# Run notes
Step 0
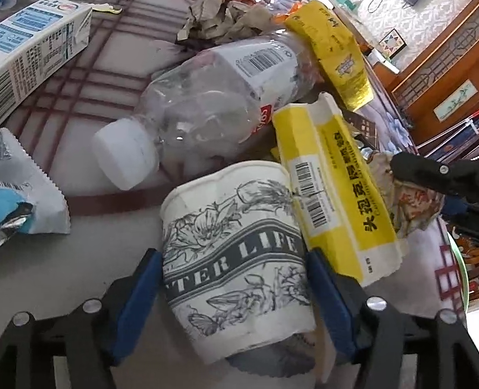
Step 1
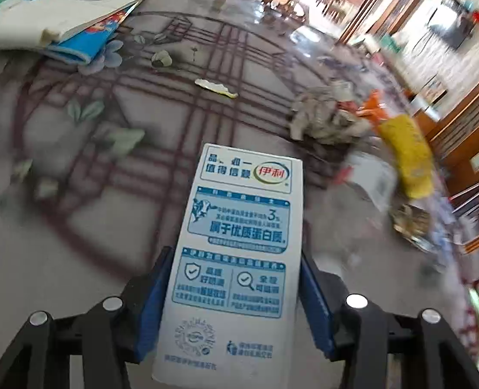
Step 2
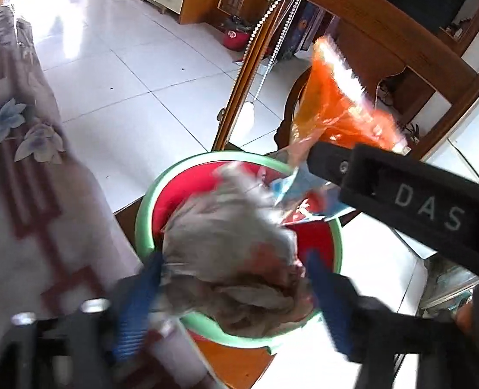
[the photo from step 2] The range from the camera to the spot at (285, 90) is 1.83 meters.
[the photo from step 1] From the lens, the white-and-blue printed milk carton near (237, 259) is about 0.10 meters away.
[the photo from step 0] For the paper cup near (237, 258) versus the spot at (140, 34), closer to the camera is the paper cup near (237, 258).
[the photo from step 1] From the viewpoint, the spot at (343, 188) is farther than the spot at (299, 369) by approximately 0.04 meters.
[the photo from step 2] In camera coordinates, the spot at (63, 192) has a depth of 0.17 meters.
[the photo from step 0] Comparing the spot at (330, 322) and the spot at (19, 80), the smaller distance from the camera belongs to the spot at (330, 322).
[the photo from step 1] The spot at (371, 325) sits 0.06 meters from the camera.
